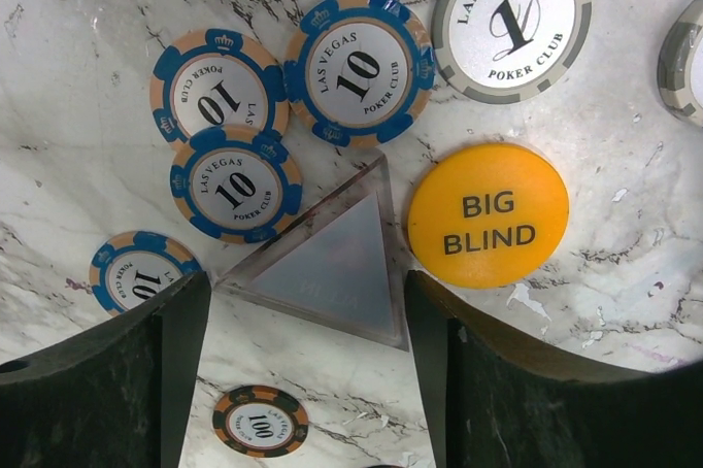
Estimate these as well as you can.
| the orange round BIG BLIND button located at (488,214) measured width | 49mm. |
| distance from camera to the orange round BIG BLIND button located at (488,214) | 137mm. |
